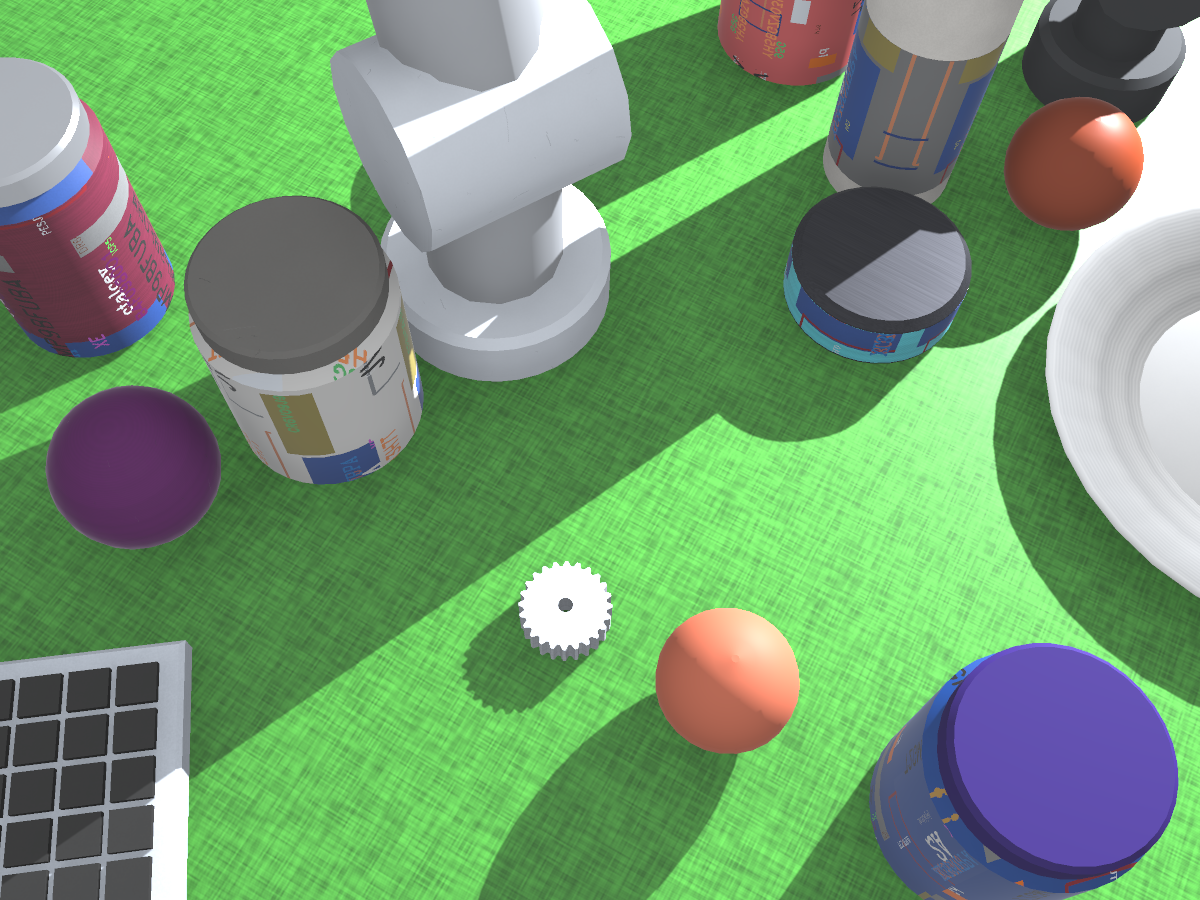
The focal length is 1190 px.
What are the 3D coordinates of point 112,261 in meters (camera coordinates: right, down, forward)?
(-0.213, -0.082, 0.519)

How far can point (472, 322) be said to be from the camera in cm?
53.8

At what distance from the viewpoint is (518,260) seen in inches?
20.43

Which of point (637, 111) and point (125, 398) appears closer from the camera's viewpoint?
point (125, 398)

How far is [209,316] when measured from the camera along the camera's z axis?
0.449 m

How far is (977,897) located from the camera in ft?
1.367

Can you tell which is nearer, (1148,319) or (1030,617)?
(1030,617)

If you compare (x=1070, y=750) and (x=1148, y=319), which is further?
(x=1148, y=319)

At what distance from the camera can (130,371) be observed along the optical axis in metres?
0.564

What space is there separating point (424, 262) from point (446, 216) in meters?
0.105

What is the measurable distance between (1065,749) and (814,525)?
17.2 cm

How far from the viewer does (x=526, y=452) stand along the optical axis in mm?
548

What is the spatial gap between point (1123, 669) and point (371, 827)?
1.048ft

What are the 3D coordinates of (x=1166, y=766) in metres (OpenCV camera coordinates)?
(0.181, 0.101, 0.380)

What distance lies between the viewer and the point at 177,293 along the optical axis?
584 millimetres

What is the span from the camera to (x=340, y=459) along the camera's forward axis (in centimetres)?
51.3

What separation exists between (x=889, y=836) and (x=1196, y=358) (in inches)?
11.34
